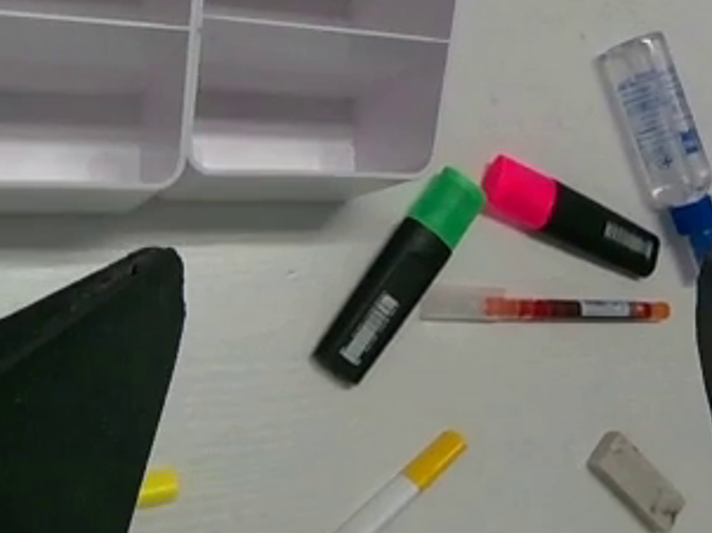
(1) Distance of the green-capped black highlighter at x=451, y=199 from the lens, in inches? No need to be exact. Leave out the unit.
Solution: 16
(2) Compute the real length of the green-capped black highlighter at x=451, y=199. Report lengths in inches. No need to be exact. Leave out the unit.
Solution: 4
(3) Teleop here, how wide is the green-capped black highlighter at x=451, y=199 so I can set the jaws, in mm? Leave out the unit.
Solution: 26
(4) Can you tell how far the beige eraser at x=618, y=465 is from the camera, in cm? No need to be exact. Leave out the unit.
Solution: 45
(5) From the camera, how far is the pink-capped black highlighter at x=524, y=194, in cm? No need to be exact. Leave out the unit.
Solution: 44
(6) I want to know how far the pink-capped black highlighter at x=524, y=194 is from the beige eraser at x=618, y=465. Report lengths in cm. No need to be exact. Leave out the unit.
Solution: 14
